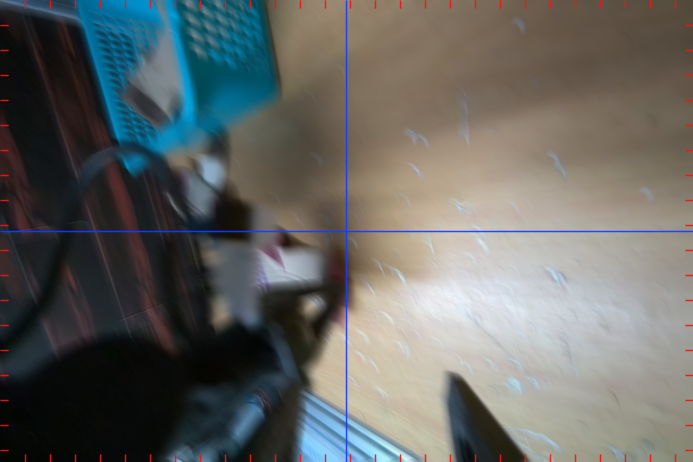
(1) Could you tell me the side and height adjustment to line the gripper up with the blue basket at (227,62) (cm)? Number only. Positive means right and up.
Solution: (-12.7, 11.2)
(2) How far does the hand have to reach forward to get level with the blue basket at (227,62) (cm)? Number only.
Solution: 22.0
